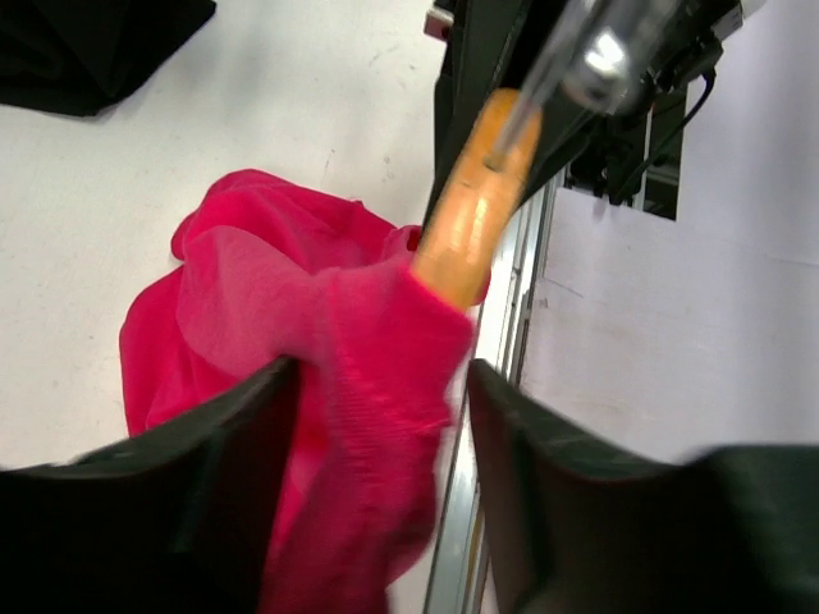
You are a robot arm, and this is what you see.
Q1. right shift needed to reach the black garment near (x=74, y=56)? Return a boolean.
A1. False

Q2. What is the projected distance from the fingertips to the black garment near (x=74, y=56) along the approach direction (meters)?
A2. 0.313 m.

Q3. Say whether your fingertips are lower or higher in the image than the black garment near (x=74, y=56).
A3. Lower.

